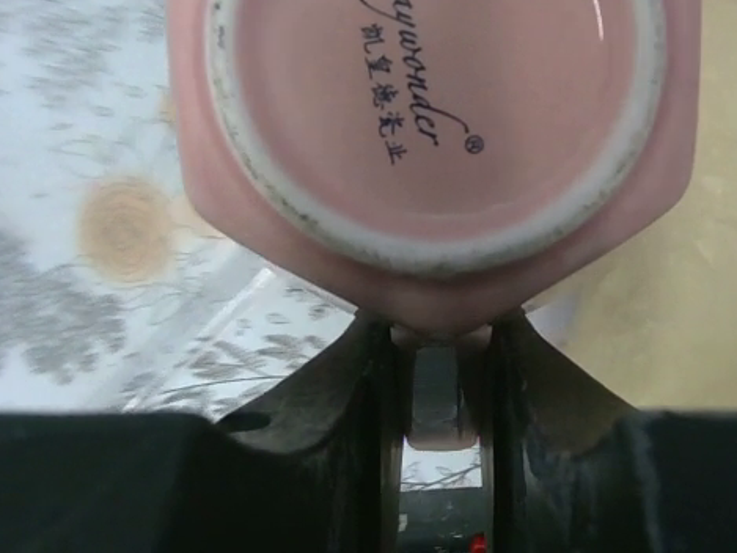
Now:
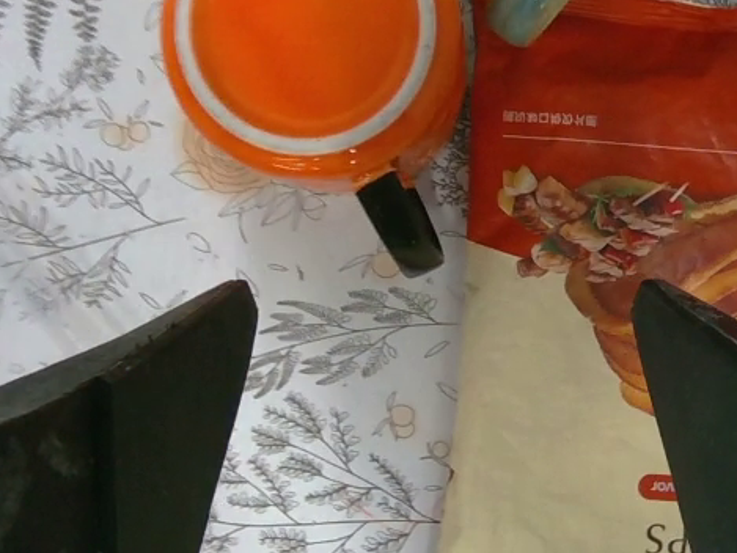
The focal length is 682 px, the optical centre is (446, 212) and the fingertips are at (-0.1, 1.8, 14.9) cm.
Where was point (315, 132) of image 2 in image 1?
out of view
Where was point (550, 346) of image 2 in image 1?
out of view
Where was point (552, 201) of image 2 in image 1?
out of view
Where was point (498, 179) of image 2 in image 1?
out of view
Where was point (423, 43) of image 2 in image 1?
out of view
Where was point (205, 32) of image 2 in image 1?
out of view
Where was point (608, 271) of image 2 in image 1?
out of view
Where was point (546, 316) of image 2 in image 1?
[732, 3]
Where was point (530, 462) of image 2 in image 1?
[701, 176]
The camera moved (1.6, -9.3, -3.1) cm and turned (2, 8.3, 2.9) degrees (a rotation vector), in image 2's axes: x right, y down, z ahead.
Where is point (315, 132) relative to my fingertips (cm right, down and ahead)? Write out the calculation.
Same point in image 1: out of view, so can't triangulate
Depth by eye ≈ 18.1 cm
Right of the camera = (x − centre x) × depth / focal length = (315 − 446) × 18.1 / 682 = -3.5 cm
Down from the camera = (y − centre y) × depth / focal length = (132 − 212) × 18.1 / 682 = -2.1 cm
From the fingertips = (right, down, depth) − fingertips = (-3.5, -2.1, 18.1) − (-0.1, 1.8, 14.9) = (-3.4, -3.9, 3.2) cm
Between the fingers? no
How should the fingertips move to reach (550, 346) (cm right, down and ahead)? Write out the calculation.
Same point in image 1: out of view, so can't triangulate
Depth by eye ≈ 23.8 cm
Right of the camera = (x − centre x) × depth / focal length = (550 − 446) × 23.8 / 682 = 3.6 cm
Down from the camera = (y − centre y) × depth / focal length = (346 − 212) × 23.8 / 682 = 4.7 cm
From the fingertips = (right, down, depth) − fingertips = (3.6, 4.7, 23.8) − (-0.1, 1.8, 14.9) = (3.7, 2.9, 8.9) cm
Between the fingers? no
